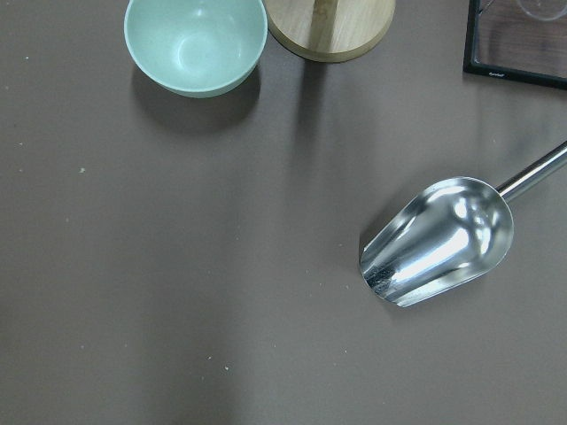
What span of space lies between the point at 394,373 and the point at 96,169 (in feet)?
1.195

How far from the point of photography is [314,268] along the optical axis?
1.365 ft

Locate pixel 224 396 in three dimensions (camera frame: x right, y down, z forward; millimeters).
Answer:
(-58, 179, 396)

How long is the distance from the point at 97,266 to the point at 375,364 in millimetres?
292

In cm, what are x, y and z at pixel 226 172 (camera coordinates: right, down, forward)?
(-6.1, -4.1, 42.6)

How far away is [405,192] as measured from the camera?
1.415 ft

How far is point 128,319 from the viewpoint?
401mm

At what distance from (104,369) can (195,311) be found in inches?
4.00

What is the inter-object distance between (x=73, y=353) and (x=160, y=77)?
0.281m

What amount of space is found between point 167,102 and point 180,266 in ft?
0.567

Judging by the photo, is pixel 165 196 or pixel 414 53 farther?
pixel 414 53

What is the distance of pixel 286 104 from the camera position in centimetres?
43.9

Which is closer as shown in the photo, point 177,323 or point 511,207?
point 177,323

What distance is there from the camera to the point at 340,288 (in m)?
0.414

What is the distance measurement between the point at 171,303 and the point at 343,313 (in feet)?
0.562

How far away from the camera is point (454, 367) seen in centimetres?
40.8

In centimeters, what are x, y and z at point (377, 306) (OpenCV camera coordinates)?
(9.4, 9.7, 41.3)

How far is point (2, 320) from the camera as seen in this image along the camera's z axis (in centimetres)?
39.5

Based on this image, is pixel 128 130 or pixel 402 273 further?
pixel 128 130

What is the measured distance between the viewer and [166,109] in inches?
17.01

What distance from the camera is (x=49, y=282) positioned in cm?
40.2
